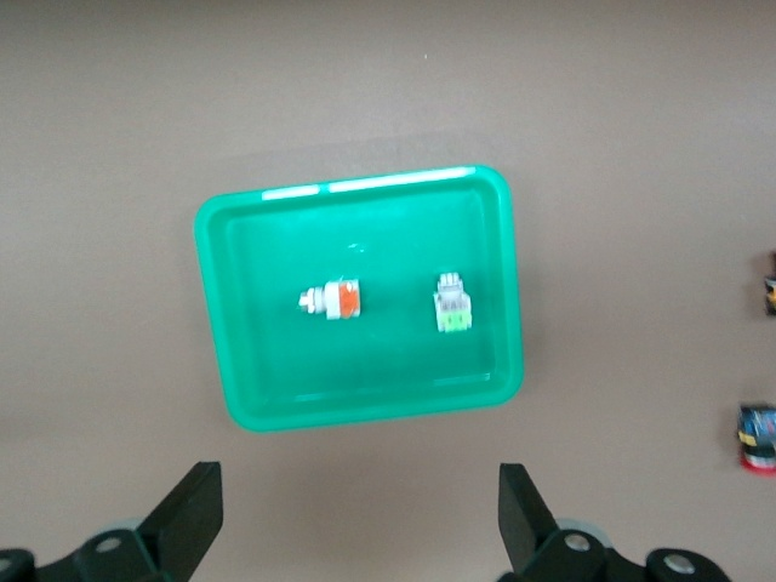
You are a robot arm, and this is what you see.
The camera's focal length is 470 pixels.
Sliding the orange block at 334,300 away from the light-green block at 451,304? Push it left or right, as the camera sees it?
Left.
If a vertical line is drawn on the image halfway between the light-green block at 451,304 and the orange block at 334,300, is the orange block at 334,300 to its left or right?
Left.
